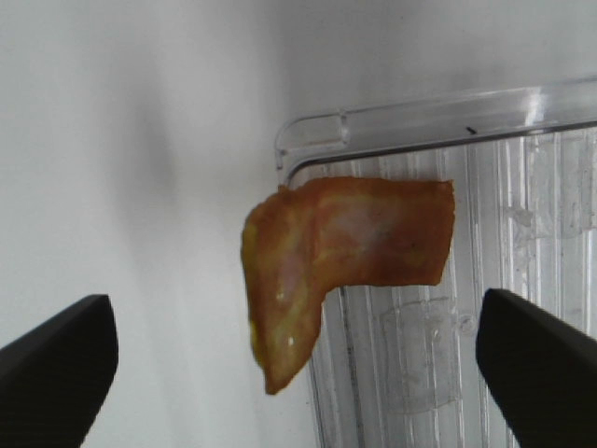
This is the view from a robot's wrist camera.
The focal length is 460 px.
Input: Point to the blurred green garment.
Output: blurred green garment not found
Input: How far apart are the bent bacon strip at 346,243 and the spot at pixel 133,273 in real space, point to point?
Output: 3.4 inches
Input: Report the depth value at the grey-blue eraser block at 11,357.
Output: no grey-blue eraser block visible
